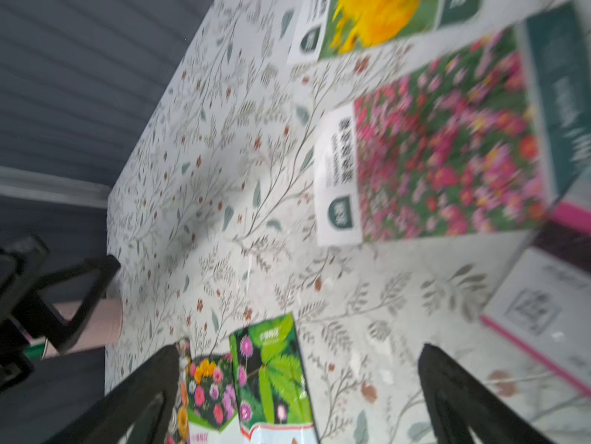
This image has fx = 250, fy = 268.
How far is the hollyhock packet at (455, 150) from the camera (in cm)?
16.6
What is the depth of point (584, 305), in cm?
11.7
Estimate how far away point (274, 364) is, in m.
0.236
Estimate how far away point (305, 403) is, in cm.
20.9
